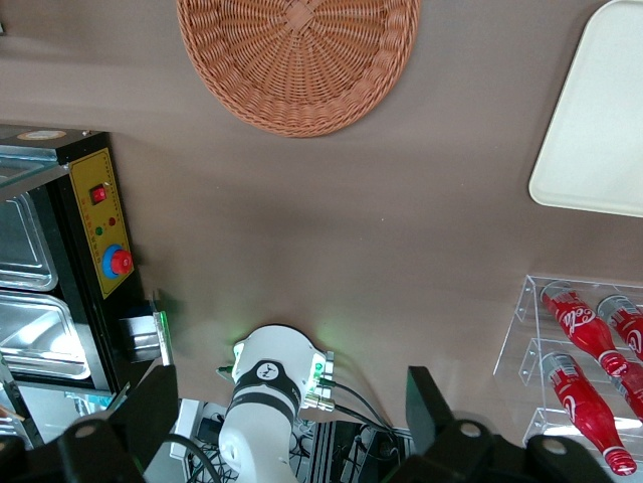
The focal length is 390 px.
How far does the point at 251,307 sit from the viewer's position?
0.758 metres

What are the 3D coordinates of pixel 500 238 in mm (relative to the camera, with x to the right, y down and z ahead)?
(287, -13, 632)

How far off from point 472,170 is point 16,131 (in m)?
0.696

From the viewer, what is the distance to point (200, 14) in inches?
19.52

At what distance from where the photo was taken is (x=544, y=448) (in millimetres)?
95

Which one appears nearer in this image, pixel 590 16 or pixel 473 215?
pixel 590 16

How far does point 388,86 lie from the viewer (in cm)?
49.6

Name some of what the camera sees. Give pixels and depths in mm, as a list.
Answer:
- basket (298,59): 527 mm

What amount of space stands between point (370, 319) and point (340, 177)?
0.930ft

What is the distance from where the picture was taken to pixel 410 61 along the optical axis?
0.525m

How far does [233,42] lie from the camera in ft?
1.740

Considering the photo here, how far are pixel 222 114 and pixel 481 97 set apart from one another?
37.5cm

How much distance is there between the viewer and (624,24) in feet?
1.567

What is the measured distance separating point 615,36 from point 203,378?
928 mm

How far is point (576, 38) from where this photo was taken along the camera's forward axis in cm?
49.2

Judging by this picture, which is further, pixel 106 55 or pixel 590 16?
pixel 106 55

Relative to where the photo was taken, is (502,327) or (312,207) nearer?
(312,207)

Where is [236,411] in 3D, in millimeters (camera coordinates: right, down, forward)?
(-136, 254, 602)
